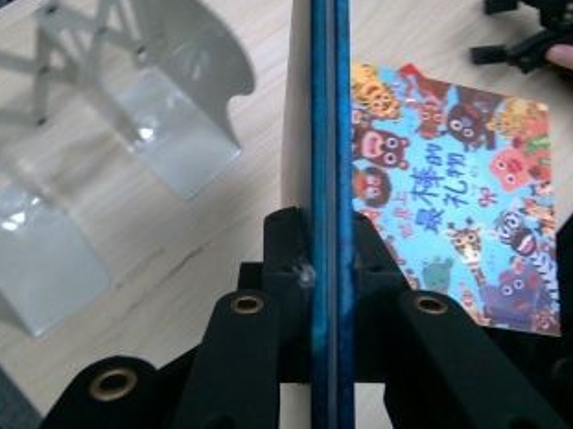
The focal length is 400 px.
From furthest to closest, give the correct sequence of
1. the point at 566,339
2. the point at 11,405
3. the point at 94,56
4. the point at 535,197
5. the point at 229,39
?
1. the point at 11,405
2. the point at 566,339
3. the point at 535,197
4. the point at 94,56
5. the point at 229,39

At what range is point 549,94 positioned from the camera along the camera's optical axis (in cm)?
52.0

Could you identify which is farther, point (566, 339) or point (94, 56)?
point (566, 339)

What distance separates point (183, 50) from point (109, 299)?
241 mm

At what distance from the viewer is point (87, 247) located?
382 mm

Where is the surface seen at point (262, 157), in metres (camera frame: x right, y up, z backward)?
(-0.026, 0.062, -0.434)

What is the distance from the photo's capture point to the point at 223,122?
41.4 centimetres

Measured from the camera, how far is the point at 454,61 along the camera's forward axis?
0.51 metres

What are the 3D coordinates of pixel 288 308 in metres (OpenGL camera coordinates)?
(0.000, -0.019, -0.080)

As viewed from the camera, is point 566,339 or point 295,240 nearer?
point 295,240

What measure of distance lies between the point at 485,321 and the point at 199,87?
0.36 metres

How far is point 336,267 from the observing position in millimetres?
79

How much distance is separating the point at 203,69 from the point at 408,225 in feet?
0.81

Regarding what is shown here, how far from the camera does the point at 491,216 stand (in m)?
0.43

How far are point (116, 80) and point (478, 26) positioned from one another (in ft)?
1.50

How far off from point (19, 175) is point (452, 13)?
547 millimetres

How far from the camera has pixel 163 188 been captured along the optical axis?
1.337ft

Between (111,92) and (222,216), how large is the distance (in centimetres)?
17.6

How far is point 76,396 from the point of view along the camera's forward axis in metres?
0.06

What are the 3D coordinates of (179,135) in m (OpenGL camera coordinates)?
(-0.114, 0.084, -0.421)

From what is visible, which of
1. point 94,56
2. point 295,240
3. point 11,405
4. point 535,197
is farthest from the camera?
point 11,405

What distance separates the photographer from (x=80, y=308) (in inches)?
14.56

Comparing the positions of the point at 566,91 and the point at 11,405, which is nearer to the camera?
the point at 566,91
